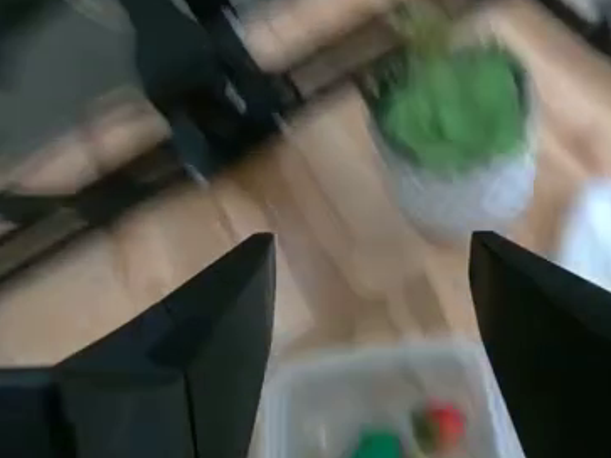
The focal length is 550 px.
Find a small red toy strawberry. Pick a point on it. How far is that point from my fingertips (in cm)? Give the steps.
Where the fingertips would meet: at (381, 254), depth: about 10.9 cm
Small red toy strawberry: at (440, 418), depth: about 39.3 cm
Forward = object depth - fingertip depth = 39.3 - 10.9 = 28.4 cm
Right of the fingertips: about 7.0 cm
Down from the fingertips: about 16.7 cm
Distance = sqrt(forward^2 + right^2 + down^2) = sqrt(28.4^2 + 7.0^2 + 16.7^2) = 33.7 cm
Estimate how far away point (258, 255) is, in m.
0.093
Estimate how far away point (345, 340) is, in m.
0.472
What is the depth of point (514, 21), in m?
0.612
